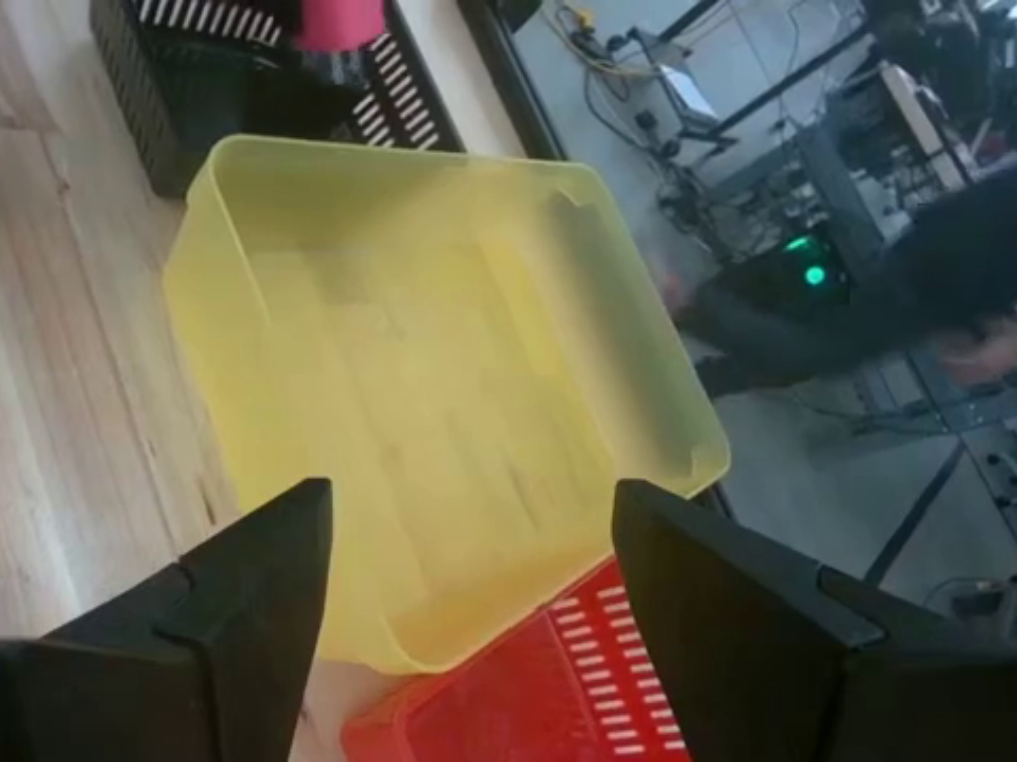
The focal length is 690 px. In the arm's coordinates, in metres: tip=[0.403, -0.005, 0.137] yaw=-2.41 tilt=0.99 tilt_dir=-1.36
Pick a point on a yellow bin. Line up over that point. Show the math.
Yellow bin: pixel (431, 341)
Spot straight below the gripper: (146, 610)
Offset right in the picture ≈ 0.123 m
Offset up in the picture ≈ 0.144 m
Picture right, in the arm's axes = (cos(yaw), sin(yaw)) = (cos(-2.41), sin(-2.41)) = (-0.744, -0.668)
Picture up, in the arm's axes = (-sin(yaw), cos(yaw)) = (0.668, -0.744)
Move = offset right · picture right + offset up · picture up = 0.123 · (-0.744, -0.668) + 0.144 · (0.668, -0.744) = (0.005, -0.189) m
Target = tip + move = (0.403, -0.005) + (0.005, -0.189) = (0.408, -0.194) m
Distance to move = √(0.005² + (-0.189)²) = 0.189 m
Already lined up (within 0.02 m)? 0.189 ≥ 0.02, so no
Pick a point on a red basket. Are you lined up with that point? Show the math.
Red basket: pixel (551, 699)
Spot straight below the gripper: (146, 610)
Offset right in the picture ≈ 0.186 m
Offset up in the picture ≈ -0.023 m
Picture right, in the arm's axes = (cos(yaw), sin(yaw)) = (cos(-2.41), sin(-2.41)) = (-0.744, -0.668)
Picture up, in the arm's axes = (-sin(yaw), cos(yaw)) = (0.668, -0.744)
Move = offset right · picture right + offset up · picture up = 0.186 · (-0.744, -0.668) + (-0.023) · (0.668, -0.744) = (-0.154, -0.107) m
Target = tip + move = (0.403, -0.005) + (-0.154, -0.107) = (0.249, -0.112) m
Distance to move = √((-0.154)² + (-0.107)²) = 0.188 m
Lined up (within 0.02 m)? 0.188 ≥ 0.02, so no
